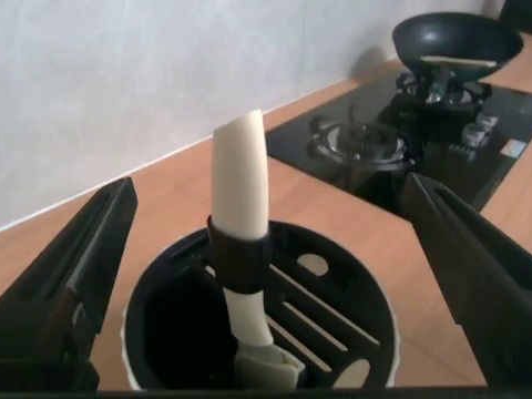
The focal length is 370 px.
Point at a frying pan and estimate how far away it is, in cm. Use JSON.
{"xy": [456, 34], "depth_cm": 83.2}
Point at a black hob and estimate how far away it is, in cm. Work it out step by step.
Position in the image: (379, 134)
Edge pixels: (281, 126), (515, 160)
Span in pixels = √((515 − 281)² + (160 − 126)²) = 236 px
Real span ≈ 42.2 cm
Distance from the camera = focal length × real span / span in pixels = 370 × 42.2 / 236 = 66.2 cm
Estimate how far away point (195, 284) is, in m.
0.203
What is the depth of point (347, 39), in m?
0.902
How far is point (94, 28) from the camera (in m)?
0.521
